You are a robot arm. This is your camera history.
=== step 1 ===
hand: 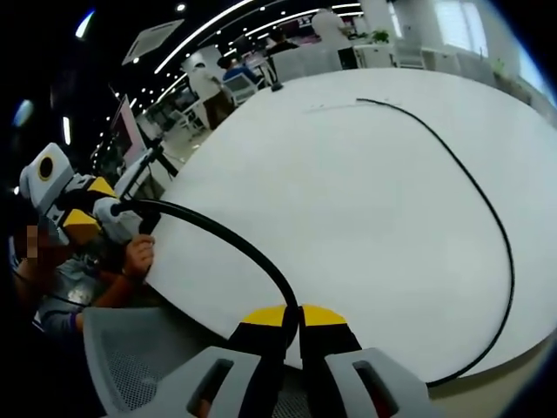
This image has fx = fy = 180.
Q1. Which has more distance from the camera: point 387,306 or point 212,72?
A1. Point 212,72

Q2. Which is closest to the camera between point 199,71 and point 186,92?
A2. Point 199,71

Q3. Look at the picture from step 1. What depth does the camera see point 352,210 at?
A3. About 23.6 cm

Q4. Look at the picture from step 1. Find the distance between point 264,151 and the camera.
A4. About 42.1 cm

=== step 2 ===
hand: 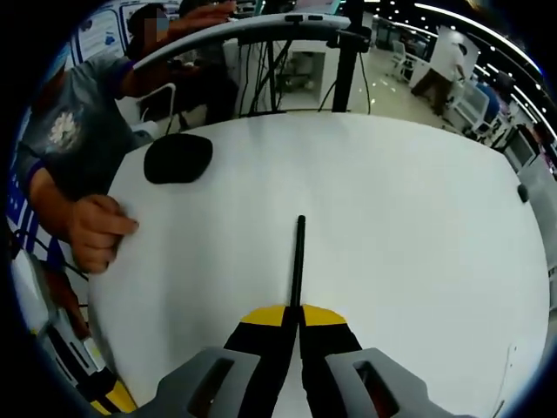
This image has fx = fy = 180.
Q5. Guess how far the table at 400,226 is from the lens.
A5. About 15.1 cm

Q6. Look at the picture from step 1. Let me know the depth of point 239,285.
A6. About 23.1 cm

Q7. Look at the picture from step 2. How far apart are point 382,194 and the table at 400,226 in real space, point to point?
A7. About 3.8 cm

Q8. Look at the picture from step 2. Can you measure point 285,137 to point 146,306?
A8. About 23.4 cm

